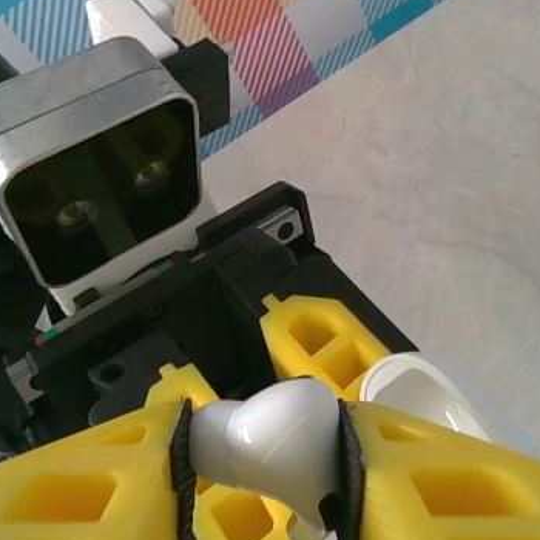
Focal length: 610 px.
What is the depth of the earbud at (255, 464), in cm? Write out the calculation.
True size ~ 2.0 cm
Edges: (192, 464), (337, 464)
Size in pixels = 337 - 192 = 145 px
Depth = focal length * true size / size in pixels = 610 * 2.0 / 145 = 8.4 cm
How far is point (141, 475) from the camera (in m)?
0.068
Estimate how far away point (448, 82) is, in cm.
62.2
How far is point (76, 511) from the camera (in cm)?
7.2
